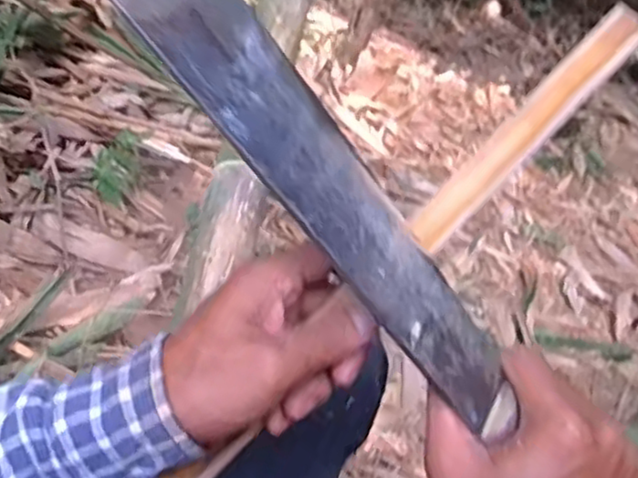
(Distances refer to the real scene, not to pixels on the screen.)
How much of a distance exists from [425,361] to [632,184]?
8.346ft

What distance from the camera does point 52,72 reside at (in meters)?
1.561

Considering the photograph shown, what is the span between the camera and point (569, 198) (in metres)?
2.467

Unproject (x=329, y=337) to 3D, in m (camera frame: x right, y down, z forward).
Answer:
(0.005, 0.043, 0.310)

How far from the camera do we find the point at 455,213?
1.050 ft

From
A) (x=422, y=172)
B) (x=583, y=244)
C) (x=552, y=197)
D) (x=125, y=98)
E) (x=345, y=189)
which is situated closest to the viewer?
(x=345, y=189)

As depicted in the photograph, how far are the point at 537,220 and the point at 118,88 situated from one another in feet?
4.477

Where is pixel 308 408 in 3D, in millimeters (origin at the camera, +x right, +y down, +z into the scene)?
(-5, 80, 330)

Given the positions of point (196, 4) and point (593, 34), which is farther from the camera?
point (593, 34)

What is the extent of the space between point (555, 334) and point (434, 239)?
1469 mm

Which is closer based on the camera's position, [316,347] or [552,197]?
[316,347]

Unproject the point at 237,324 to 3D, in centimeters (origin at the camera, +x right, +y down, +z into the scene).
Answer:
(-3.5, 3.7, 30.1)

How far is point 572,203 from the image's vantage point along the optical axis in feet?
8.008

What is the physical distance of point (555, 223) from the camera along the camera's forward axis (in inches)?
93.28

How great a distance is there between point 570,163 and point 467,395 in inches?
99.86

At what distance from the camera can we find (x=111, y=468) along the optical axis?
0.299 metres

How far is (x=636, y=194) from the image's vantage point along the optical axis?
251.1 centimetres

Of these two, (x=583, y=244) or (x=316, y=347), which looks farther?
(x=583, y=244)

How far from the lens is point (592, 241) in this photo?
2.264m

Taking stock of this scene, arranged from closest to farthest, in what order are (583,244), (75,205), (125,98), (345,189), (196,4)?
(196,4), (345,189), (75,205), (125,98), (583,244)

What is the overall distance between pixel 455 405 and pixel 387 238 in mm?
85

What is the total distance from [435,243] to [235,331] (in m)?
0.099

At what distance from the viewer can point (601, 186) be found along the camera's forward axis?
2.542m
